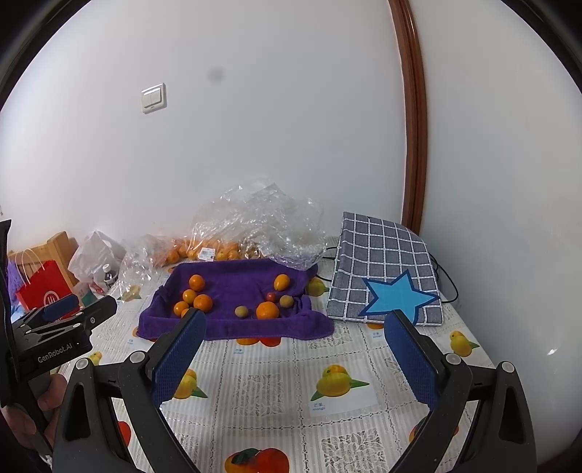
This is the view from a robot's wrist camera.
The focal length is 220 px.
How far do you reckon the small red fruit seen at (271, 297) is from the purple towel seen at (232, 327)? Round it. Roughly 4 inches.
Now find how far the yellow oval fruit seen at (282, 282) is from the point at (316, 55). Round it. Roughly 25 inches.
dist the point at (443, 143) to the blue star seen at (399, 296)? Round it. Roughly 17 inches.
I'd like the distance from the camera to the purple towel seen at (232, 327). Round it. Roughly 15 inches.
When you look at this picture and think about how far things are from the camera, which would you say is nearer, the yellow oval fruit seen at (282, 282) or the blue star seen at (399, 296)? The blue star.
Can you tell how far the small red fruit seen at (271, 297) is from the camera? Round it. Roughly 18 inches.
How far from the camera would you say the point at (443, 143) is? Round it. Roughly 19 inches.
